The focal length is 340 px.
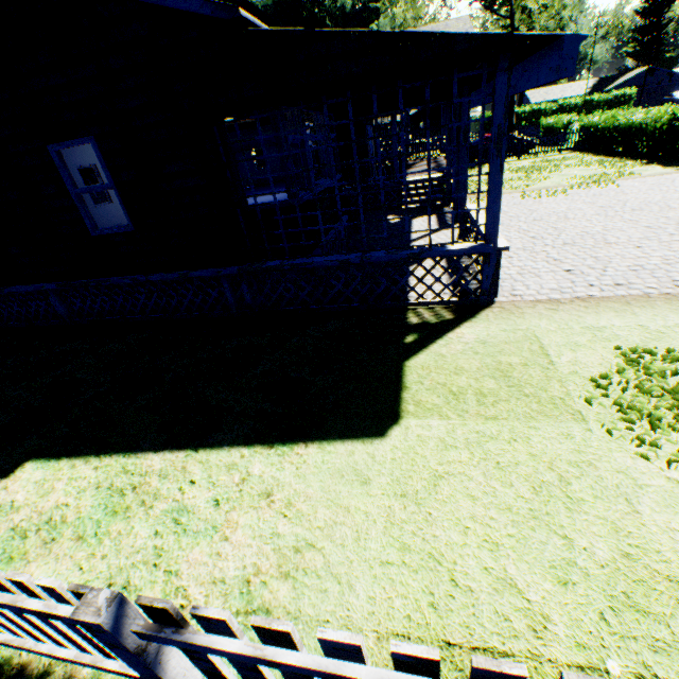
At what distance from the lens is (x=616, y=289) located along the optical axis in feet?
19.1

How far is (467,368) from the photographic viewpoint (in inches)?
180

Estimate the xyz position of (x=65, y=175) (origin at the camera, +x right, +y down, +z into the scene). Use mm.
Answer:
(-5068, -3029, 6273)

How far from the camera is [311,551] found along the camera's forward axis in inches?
111

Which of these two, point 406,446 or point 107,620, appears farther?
point 406,446

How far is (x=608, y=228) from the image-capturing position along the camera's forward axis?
8508 millimetres

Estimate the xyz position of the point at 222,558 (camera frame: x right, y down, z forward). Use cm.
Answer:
(-99, 186, 288)

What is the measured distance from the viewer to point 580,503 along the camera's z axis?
2826 millimetres

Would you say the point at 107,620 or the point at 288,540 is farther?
the point at 288,540

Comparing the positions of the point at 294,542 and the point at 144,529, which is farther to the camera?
the point at 144,529

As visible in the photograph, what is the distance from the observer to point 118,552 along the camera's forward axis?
3.06 meters

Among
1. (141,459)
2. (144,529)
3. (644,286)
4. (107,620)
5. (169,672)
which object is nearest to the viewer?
(107,620)

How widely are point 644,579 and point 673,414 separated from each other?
1.94m

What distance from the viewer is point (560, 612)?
224cm

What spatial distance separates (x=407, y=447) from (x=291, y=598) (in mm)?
1710

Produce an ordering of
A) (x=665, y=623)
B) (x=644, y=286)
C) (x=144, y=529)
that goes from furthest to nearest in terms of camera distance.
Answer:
(x=644, y=286) → (x=144, y=529) → (x=665, y=623)

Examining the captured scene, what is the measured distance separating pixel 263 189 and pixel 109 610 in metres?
22.5

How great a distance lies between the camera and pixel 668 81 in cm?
5441

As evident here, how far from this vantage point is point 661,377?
12.7 ft

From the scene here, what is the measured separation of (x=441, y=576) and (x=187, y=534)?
2.24m

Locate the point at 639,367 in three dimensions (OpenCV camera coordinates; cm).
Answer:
(362, 34, 410)

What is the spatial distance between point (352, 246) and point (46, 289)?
25.8ft

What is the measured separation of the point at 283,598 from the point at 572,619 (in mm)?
1965
